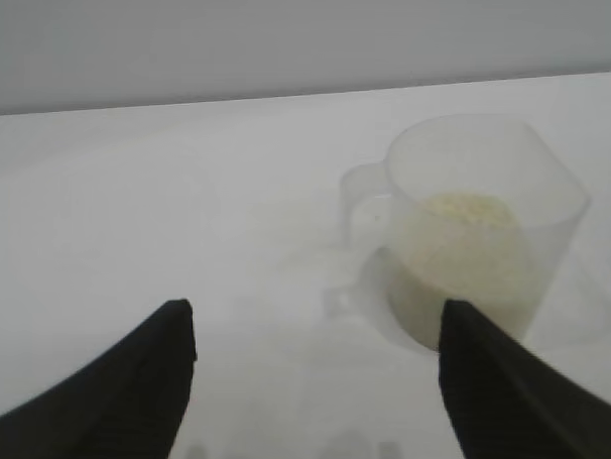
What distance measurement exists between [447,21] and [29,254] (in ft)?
1.04

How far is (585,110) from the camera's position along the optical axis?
1.183 ft

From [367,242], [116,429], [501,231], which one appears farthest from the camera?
[367,242]

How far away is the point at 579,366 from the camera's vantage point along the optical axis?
211mm

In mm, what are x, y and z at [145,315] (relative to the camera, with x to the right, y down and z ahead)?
(-74, 40, 244)

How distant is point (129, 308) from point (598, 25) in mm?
383

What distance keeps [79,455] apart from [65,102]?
39.3cm

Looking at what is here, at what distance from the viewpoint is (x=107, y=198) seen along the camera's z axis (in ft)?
1.03

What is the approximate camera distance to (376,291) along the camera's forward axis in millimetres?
247

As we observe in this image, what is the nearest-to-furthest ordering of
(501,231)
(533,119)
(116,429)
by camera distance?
(116,429) < (501,231) < (533,119)

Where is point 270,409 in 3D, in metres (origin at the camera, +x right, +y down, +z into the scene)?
(-0.013, 0.070, 0.206)

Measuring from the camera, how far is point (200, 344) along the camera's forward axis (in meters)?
0.23

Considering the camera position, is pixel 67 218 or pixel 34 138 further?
pixel 34 138

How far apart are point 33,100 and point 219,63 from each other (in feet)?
0.48

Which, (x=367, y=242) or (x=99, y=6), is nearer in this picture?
(x=367, y=242)

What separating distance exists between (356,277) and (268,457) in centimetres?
9.4

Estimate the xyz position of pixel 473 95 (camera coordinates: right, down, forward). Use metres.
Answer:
(0.125, -0.100, 0.384)

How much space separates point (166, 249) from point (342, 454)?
0.461ft

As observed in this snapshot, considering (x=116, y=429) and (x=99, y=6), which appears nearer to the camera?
(x=116, y=429)

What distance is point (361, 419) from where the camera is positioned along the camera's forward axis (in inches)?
7.87

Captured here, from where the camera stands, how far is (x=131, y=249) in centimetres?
27.8

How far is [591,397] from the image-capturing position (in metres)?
0.08

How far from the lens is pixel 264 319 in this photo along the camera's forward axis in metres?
0.24
